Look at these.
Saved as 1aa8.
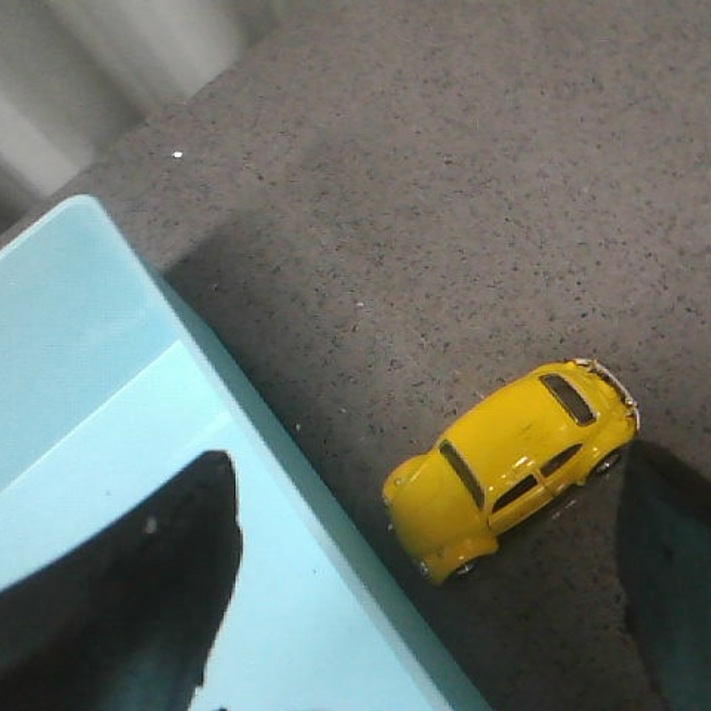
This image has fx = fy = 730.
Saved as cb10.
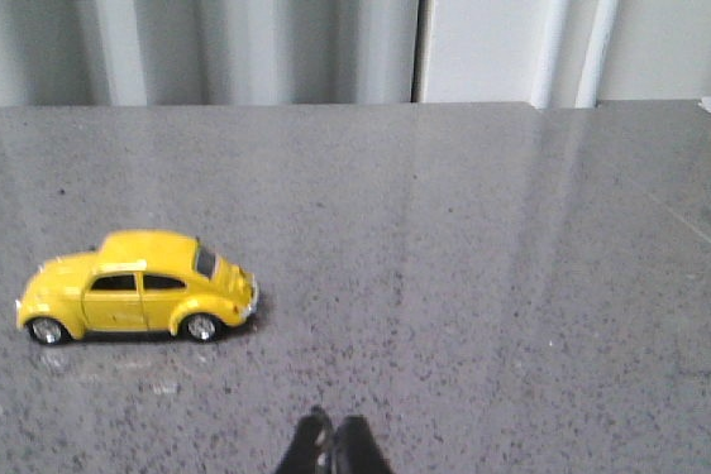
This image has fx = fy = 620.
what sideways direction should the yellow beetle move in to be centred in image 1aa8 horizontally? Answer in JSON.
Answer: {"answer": "left"}
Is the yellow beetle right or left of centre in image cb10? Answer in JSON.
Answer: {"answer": "left"}
